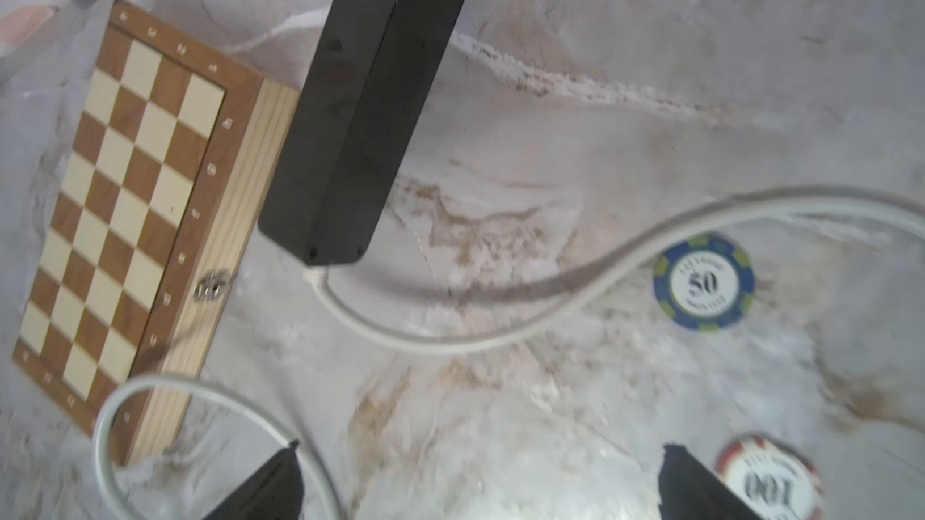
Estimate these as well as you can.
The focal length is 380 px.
how wide the wooden folding chessboard at (185, 119) is, in cm? Digits only. 12.4
Longest side of the wooden folding chessboard at (185, 119) — how long, in cm? Digits only. 23.5
I need to know which is nearer the camera, the white poker chip at (764, 471) or the wooden folding chessboard at (185, 119). white poker chip
